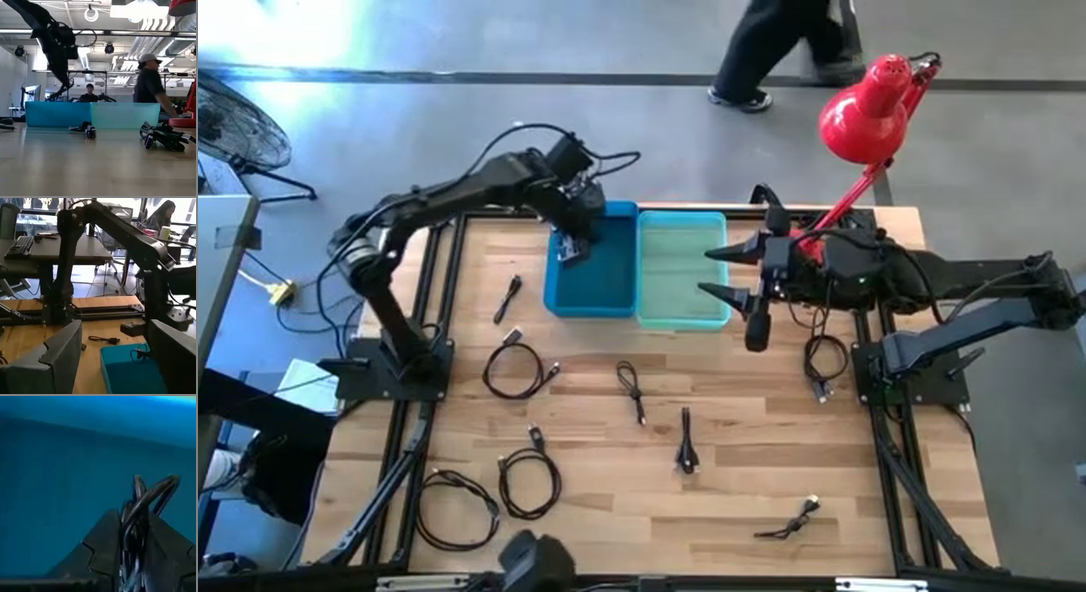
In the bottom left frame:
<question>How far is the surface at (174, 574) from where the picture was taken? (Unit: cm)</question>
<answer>6.3 centimetres</answer>
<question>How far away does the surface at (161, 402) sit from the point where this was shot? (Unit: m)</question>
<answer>0.170 metres</answer>
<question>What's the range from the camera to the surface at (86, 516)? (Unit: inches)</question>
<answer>9.0 inches</answer>
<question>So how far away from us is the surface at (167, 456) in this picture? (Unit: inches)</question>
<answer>9.1 inches</answer>
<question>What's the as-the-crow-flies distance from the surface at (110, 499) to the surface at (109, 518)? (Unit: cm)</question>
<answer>13.5 centimetres</answer>
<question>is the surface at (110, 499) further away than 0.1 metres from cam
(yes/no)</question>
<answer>yes</answer>
